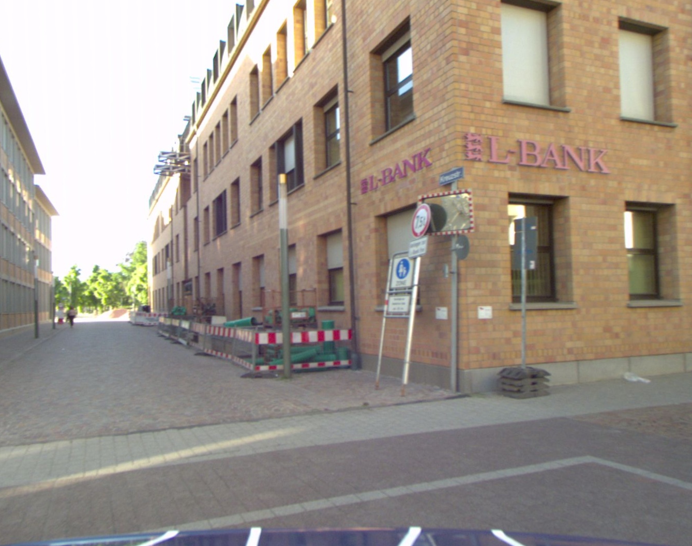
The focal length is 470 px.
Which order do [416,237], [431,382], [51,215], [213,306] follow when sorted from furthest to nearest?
[51,215] > [213,306] > [431,382] > [416,237]

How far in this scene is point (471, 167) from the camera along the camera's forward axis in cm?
879

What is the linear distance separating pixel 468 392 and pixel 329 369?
361cm

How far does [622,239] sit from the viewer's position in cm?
1055

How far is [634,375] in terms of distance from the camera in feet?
34.3

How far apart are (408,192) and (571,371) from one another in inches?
178

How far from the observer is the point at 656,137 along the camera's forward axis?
36.6ft

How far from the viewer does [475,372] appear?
857cm

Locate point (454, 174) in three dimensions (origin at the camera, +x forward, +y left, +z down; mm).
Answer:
(8603, -1724, -1659)

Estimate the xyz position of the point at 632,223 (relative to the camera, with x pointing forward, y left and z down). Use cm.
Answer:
(1165, -597, -102)

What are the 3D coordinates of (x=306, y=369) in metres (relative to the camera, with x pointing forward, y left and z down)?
(10.80, 0.98, 2.22)

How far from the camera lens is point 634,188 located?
10.8 metres

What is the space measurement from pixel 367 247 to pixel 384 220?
0.70 meters

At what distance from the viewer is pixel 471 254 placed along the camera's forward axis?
28.4ft

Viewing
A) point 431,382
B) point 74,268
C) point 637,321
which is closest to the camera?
point 431,382

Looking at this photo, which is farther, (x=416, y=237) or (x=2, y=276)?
(x=2, y=276)

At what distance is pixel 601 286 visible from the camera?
33.4 ft

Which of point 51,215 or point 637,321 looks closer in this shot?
point 637,321

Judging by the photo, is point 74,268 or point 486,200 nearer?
point 486,200

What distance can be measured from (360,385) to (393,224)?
11.8 feet

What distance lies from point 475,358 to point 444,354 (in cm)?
53

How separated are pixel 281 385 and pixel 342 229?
4.32 metres

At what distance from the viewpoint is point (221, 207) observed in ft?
79.4
